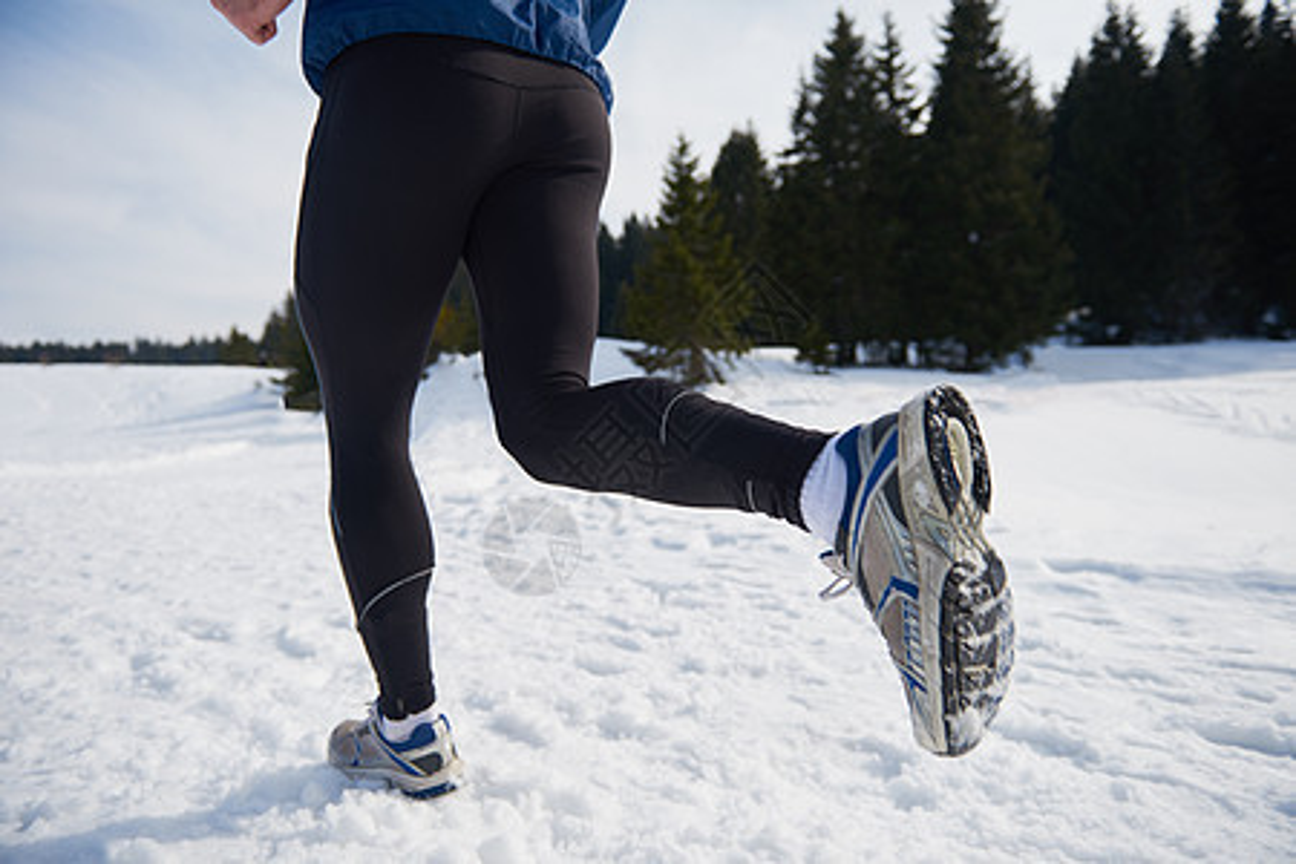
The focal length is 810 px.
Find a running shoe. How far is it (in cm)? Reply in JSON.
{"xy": [928, 563], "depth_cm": 75.8}
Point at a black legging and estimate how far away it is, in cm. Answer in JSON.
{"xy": [540, 318], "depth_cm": 93.5}
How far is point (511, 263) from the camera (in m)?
0.94
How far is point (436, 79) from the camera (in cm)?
82.7
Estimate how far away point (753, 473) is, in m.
0.78
